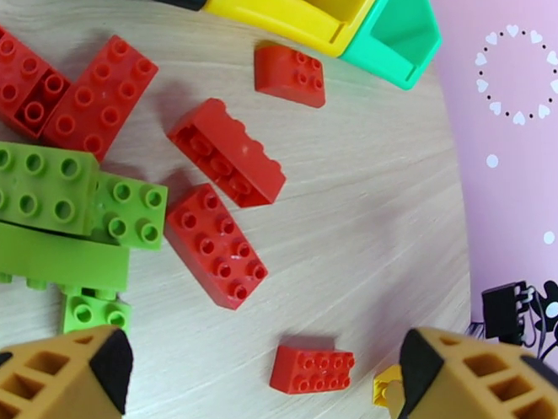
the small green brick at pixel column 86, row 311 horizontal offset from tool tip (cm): left: 7.9
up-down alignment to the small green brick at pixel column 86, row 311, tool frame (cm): down: 2.9
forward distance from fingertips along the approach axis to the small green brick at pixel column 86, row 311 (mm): 32
